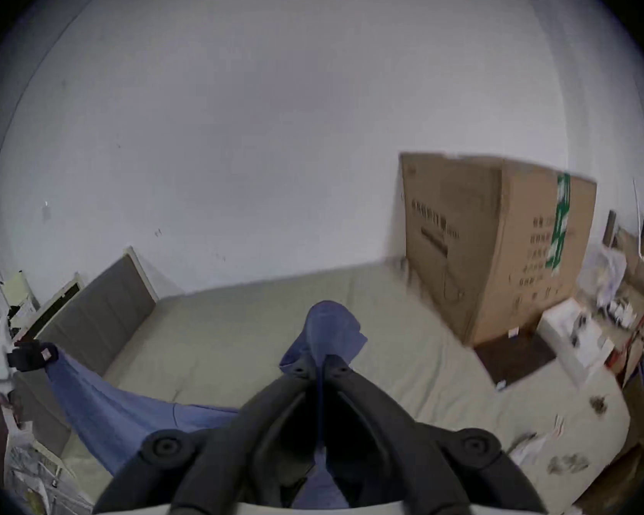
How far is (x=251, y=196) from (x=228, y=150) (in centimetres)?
23.4

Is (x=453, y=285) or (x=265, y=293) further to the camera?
(x=265, y=293)

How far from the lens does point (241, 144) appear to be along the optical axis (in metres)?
0.820

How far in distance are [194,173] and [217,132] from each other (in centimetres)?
21.8

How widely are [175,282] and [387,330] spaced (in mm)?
1181

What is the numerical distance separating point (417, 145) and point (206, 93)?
0.957 m

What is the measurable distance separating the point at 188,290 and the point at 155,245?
13.22 inches

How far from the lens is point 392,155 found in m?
0.861

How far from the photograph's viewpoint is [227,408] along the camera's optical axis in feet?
1.552

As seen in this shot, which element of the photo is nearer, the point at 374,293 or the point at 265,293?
the point at 374,293

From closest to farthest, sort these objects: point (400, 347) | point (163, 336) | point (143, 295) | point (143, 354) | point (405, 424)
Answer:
point (405, 424) → point (400, 347) → point (143, 354) → point (163, 336) → point (143, 295)

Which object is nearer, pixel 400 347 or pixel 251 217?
pixel 400 347

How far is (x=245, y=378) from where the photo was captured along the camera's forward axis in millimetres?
569

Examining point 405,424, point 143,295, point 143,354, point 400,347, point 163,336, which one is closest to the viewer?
point 405,424

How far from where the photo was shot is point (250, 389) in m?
0.530

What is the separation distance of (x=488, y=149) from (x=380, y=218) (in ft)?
2.303

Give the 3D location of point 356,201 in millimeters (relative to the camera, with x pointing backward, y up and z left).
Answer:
(-952, 250, -152)

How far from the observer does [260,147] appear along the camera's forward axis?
83.2 cm

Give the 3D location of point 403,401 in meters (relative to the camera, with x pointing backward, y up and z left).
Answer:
(-0.432, -0.348, -0.202)

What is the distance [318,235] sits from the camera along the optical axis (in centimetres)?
101.7

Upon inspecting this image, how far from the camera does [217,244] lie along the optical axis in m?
1.018

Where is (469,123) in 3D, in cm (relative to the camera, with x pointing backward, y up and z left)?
(-76.4, 65.1, -70.6)

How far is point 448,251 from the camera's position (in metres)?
0.609
